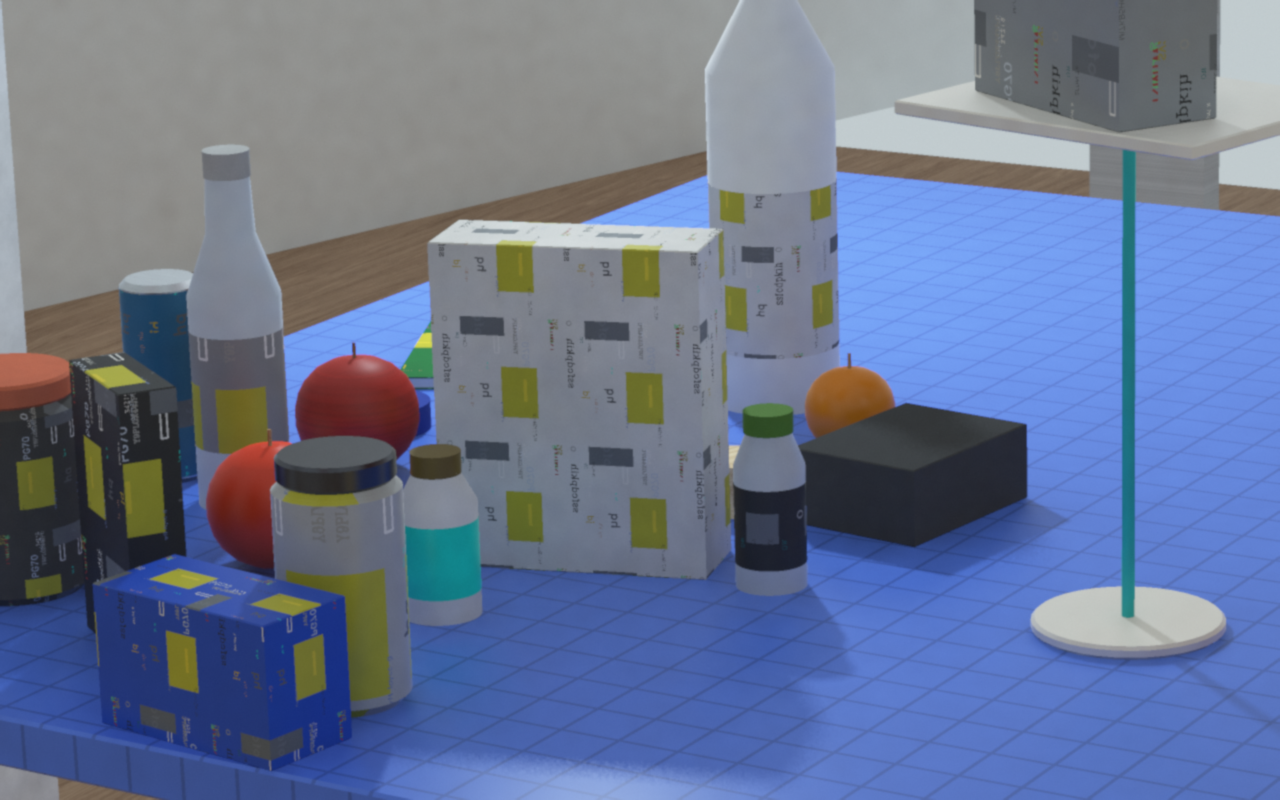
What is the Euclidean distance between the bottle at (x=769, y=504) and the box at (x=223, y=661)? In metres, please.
0.4 metres
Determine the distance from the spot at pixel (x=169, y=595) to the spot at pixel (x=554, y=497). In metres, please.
0.3 metres
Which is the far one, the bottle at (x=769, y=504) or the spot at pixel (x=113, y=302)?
The spot at pixel (x=113, y=302)
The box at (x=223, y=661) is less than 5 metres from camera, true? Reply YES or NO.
YES
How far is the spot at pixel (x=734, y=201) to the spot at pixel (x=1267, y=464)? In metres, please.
0.4 metres
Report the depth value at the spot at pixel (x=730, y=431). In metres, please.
2.7 metres
